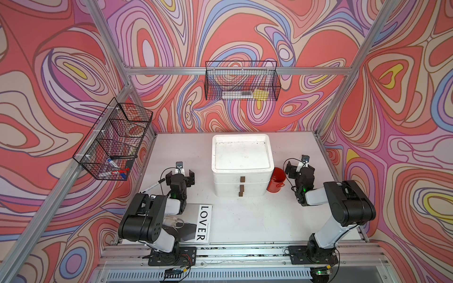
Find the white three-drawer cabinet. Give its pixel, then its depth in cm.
(242, 165), 76.9 cm
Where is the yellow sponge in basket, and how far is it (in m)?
(260, 94), 0.926 m
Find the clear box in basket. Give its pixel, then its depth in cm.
(239, 94), 82.8 cm
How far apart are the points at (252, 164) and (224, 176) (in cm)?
13.1
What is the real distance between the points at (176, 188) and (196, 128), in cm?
60.9
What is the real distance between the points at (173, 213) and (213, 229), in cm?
26.5
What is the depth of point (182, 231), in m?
0.790
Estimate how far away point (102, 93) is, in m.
0.766
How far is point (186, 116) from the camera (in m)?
1.164
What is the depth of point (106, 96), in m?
0.793
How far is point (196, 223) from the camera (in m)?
0.798
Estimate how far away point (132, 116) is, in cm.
99.6
